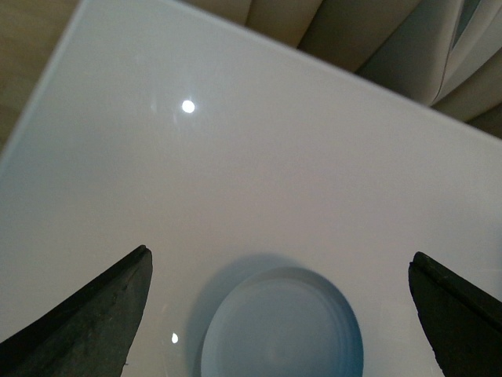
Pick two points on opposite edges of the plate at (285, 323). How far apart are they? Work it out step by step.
Actual span ≈ 17.9 cm
Edge pixels: (211, 322), (356, 322)
Apparent span = 356 − 211 = 145 px
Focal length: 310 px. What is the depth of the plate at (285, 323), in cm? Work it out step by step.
Distance from the camera = focal length × actual span ÷ apparent span = 310 × 17.9 ÷ 145 = 38.3 cm
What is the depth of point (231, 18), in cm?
51.6
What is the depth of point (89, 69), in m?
0.390
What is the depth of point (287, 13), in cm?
53.8
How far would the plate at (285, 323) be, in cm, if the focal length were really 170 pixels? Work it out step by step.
Distance from the camera = focal length × actual span ÷ apparent span = 170 × 17.9 ÷ 145 = 21.0 cm
